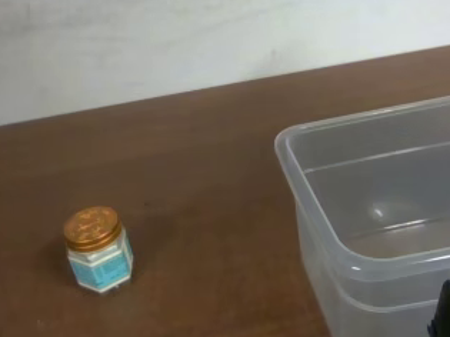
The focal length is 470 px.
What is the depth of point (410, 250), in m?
0.328
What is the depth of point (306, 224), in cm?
24.0
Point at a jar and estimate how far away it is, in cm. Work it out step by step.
Position in the image: (100, 256)
Edge pixels: (85, 209), (111, 289)
Size in pixels = sqrt((111 - 85)**2 + (289 - 209)**2) = 84 px
Physical size ~ 6.0 cm
Distance = focal length * physical size / size in pixels = 470 * 6.0 / 84 = 33.6 cm
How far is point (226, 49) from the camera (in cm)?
60.3
